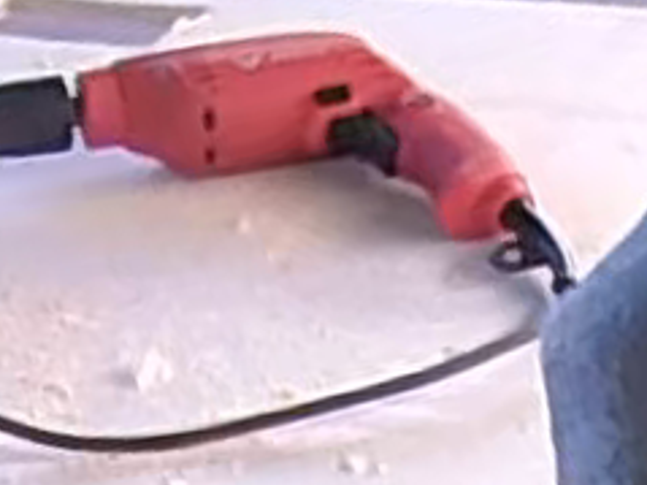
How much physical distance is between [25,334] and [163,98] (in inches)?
7.37

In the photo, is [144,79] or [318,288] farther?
[144,79]

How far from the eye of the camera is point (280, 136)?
0.97 meters

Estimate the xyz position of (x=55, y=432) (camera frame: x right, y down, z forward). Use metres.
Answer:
(-0.107, 0.076, 0.753)

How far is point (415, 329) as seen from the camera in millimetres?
828

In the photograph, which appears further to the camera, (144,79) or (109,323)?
(144,79)

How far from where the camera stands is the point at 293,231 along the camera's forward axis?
92.2cm

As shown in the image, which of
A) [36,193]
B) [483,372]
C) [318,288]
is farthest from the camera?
[36,193]

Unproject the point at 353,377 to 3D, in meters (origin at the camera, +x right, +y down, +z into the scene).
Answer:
(0.012, 0.056, 0.783)

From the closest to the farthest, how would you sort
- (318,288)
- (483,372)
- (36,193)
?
(483,372) < (318,288) < (36,193)

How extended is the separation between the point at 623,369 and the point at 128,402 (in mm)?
471

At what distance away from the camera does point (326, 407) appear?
753 millimetres

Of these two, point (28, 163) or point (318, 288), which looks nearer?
point (318, 288)

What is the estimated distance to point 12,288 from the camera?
87.5 centimetres

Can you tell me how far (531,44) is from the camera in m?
1.22

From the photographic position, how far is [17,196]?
37.73 inches

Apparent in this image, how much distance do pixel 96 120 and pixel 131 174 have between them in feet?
0.11

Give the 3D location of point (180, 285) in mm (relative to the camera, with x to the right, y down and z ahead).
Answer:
(-66, 20, 859)

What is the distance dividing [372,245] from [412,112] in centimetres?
8.2

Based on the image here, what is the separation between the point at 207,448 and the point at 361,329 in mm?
122

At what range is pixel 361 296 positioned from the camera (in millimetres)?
861

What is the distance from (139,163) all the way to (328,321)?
0.19 metres

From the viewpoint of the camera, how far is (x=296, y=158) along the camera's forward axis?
979 millimetres
